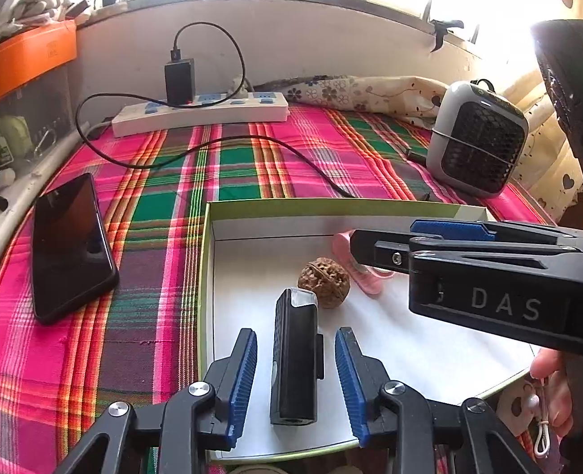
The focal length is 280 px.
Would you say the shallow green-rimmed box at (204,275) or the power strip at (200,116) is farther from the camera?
The power strip

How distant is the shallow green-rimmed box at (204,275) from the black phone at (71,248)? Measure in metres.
Around 0.129 metres

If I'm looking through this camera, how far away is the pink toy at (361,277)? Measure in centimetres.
Around 17.7 centimetres

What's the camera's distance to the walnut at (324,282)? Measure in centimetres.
Around 15.1 centimetres

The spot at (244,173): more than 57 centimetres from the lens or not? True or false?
False

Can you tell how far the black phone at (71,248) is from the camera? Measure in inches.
Around 6.4 inches

